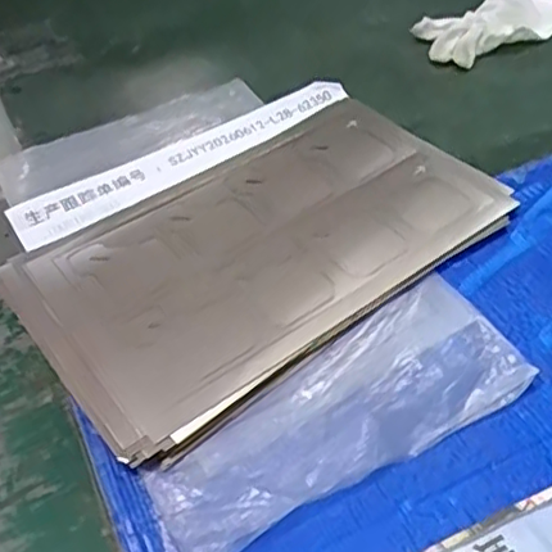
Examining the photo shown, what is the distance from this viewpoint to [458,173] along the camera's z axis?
0.536 m

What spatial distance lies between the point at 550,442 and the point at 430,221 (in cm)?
17.0

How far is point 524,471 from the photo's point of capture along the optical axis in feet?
1.259

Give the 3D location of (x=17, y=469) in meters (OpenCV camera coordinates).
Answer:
(-0.444, 0.331, 1.289)

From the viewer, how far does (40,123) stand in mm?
638

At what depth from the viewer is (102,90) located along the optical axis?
0.669m

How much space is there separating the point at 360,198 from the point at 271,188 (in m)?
0.065

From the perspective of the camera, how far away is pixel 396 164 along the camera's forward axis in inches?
21.15

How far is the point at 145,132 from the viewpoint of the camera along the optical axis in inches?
23.58

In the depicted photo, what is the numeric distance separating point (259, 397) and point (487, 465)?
0.419 ft

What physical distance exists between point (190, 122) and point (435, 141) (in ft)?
0.684

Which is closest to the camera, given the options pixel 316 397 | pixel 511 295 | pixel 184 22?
pixel 316 397

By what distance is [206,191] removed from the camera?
1.724ft

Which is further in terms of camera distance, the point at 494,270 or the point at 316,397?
the point at 494,270

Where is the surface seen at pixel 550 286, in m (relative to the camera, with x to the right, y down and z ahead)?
(0.177, 0.007, 0.465)

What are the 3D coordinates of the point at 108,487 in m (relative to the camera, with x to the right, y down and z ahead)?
(-0.086, 0.109, 0.386)

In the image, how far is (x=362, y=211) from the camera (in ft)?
1.664

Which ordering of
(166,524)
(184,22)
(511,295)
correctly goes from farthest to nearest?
(184,22) > (511,295) > (166,524)

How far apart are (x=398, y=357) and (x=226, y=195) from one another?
0.179 metres

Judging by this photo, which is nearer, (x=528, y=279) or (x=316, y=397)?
(x=316, y=397)

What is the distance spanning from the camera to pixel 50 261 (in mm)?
490

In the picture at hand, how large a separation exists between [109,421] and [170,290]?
0.278 ft

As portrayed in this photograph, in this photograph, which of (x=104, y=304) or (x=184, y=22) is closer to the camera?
(x=104, y=304)
